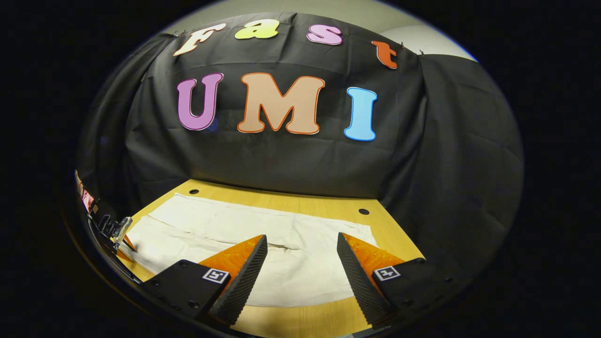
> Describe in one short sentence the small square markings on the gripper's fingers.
Each finger has a small square tag with a black and white pattern.
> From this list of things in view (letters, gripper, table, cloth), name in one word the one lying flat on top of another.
Cloth
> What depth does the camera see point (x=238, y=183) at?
72.9 cm
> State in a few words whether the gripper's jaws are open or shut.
They are open.
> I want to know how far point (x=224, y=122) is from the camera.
60.9 cm
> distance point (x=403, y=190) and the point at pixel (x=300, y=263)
81.2 cm
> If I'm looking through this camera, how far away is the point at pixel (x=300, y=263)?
33.9 cm
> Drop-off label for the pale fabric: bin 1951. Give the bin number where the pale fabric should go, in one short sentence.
The pale fabric should go in bin 1951.
